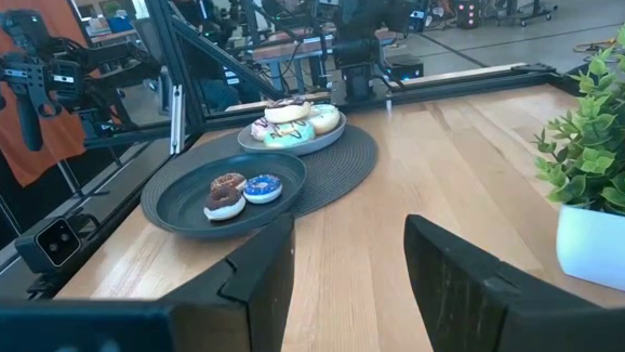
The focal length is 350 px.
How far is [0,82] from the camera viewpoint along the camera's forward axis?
66.6 cm

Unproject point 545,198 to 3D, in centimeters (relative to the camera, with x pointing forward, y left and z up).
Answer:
(35.8, -24.0, -2.3)

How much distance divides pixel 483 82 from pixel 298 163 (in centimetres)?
44.7

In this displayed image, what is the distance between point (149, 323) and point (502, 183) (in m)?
0.432

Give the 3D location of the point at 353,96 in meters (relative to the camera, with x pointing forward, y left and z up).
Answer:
(0.723, -0.083, 0.162)

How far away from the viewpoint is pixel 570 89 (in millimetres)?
605

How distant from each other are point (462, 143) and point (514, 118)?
0.397 feet

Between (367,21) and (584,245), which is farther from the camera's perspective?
(367,21)

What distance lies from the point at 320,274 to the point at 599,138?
0.230 metres

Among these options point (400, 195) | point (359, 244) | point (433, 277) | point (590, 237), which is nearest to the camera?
point (433, 277)

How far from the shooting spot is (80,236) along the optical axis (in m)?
0.437

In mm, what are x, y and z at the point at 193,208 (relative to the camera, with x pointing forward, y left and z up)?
(450, 153, -42)

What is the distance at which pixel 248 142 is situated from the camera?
1.978 ft

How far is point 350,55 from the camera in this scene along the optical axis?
2.233 ft

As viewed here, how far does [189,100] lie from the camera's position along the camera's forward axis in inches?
29.09

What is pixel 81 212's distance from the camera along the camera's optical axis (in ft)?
1.464

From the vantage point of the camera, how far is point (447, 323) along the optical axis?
7.9 cm

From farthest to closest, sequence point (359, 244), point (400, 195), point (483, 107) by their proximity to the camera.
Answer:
point (483, 107)
point (400, 195)
point (359, 244)

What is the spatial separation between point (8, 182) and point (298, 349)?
260.1cm

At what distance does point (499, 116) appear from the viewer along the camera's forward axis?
0.571 m

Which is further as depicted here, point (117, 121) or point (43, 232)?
point (117, 121)

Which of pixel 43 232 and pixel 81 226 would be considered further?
pixel 81 226

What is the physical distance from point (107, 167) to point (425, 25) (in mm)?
2939
